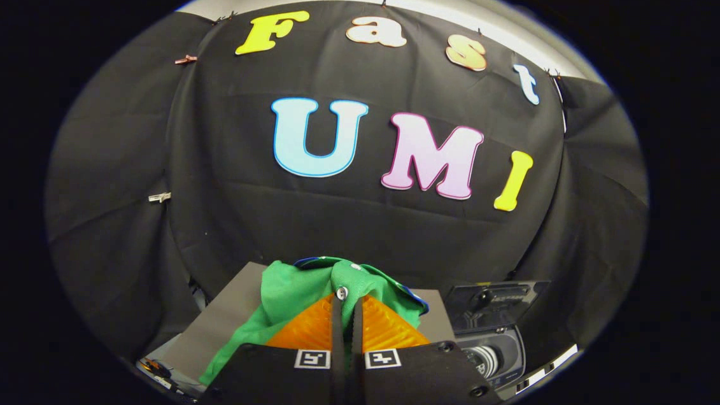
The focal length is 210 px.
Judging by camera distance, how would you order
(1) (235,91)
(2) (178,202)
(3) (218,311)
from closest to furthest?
(3) (218,311) → (1) (235,91) → (2) (178,202)

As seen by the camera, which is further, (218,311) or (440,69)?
(440,69)

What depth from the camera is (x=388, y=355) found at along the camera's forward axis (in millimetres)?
58

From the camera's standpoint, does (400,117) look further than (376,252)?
No

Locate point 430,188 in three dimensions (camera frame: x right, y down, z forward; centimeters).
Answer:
(25.0, -5.8, 71.6)

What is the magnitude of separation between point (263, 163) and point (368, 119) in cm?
39.6

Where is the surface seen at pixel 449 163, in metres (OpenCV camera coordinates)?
(0.322, -0.164, 0.690)

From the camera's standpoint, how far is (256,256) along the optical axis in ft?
2.563

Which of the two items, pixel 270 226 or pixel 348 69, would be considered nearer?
pixel 348 69

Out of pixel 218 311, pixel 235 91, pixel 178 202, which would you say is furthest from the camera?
pixel 178 202

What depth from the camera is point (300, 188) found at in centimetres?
69.8

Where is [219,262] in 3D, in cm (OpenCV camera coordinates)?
(-67.0, 31.9, 79.2)

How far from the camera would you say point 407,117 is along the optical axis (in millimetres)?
639

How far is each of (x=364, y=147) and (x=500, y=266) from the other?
905mm

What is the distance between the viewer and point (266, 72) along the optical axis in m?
0.548

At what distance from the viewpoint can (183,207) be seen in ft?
2.242

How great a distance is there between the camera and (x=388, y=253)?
78.4cm

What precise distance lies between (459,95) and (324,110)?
1.630 feet

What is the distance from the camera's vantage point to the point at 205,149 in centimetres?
62.7

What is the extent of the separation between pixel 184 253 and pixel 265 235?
0.512 meters

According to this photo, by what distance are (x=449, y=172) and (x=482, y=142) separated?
204 mm

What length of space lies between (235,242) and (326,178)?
1.681ft

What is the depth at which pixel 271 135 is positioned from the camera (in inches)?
24.93
